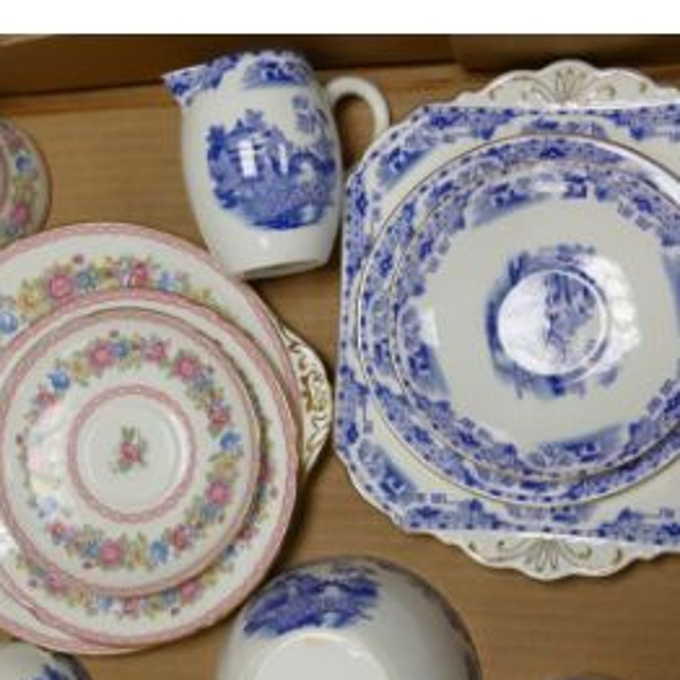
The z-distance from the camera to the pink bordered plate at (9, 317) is 105.6 centimeters.
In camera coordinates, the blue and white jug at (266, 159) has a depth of 95.8 centimeters.
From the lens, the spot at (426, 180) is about 97.9 centimeters away.
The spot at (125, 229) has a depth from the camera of 104.2 centimeters.
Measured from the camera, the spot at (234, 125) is 96.0 centimeters away.
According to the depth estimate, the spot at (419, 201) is 97.8 centimeters from the camera.
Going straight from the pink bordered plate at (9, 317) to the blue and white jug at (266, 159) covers 17.6 centimeters.
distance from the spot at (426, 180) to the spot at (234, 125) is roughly 9.7 centimeters
